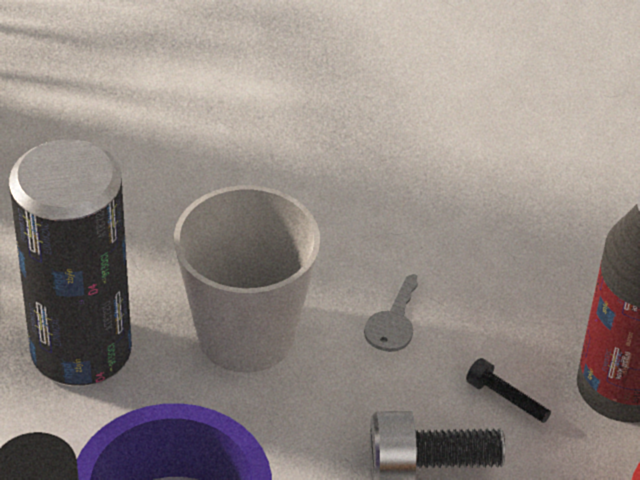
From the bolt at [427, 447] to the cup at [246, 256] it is 15.0cm.
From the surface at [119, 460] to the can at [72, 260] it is 10.0cm.
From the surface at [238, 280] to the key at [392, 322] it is 8.5cm.
